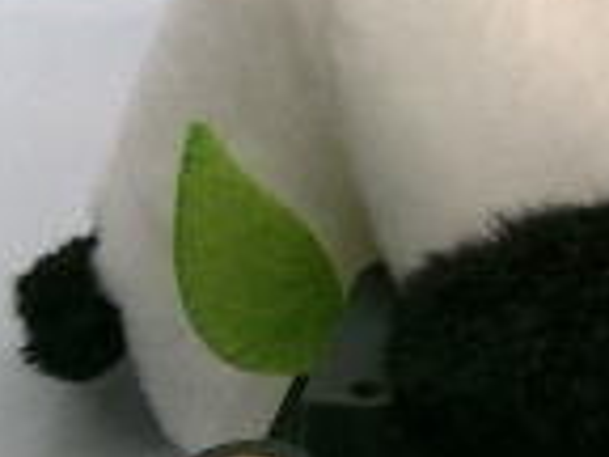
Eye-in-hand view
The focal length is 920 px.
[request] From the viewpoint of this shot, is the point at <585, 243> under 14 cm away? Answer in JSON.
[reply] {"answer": true}
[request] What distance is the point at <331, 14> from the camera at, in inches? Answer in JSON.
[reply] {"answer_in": 4.1}
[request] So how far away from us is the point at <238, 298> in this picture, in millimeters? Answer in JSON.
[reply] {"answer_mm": 113}
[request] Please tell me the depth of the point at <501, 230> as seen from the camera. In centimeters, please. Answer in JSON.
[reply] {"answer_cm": 7.9}
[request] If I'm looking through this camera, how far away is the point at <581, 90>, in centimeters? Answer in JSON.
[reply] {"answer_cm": 7.6}
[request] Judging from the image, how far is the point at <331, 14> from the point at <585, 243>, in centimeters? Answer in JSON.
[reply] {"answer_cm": 4.3}
